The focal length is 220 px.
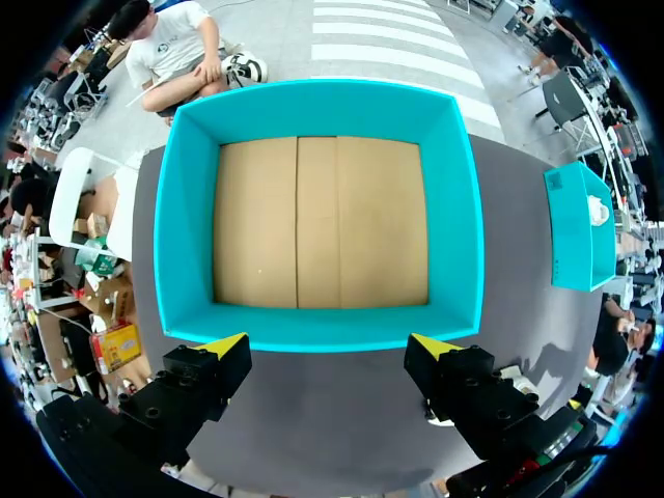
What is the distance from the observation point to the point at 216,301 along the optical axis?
33.3 cm

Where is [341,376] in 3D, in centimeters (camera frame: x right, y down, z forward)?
(2.1, 21.1, 33.9)

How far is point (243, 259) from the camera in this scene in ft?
1.089

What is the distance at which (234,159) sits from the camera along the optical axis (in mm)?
330

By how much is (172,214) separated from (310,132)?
9.55 inches

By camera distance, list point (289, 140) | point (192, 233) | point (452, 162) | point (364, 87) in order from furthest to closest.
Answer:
1. point (289, 140)
2. point (192, 233)
3. point (452, 162)
4. point (364, 87)

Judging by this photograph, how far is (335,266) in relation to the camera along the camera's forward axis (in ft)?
1.096

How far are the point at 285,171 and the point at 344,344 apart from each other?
0.270 m

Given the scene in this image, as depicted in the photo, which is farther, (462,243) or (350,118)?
(350,118)

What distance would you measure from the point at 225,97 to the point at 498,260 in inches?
20.84

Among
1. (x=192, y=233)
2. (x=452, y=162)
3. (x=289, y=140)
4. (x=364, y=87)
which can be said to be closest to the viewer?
(x=364, y=87)

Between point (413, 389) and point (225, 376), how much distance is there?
0.394 meters

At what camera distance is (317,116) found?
0.894 ft

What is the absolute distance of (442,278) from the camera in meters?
0.290

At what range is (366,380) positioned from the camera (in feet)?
1.113

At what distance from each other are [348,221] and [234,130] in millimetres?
237

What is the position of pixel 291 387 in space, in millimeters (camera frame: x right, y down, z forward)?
(-70, 239, 338)

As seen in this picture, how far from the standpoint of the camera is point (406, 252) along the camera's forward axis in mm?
336

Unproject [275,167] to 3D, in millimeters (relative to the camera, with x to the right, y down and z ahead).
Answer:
(-89, -141, 330)

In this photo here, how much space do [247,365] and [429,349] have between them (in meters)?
0.090

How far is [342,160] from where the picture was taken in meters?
0.332

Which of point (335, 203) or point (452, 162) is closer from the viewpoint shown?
point (452, 162)

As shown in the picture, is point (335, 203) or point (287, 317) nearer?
point (287, 317)
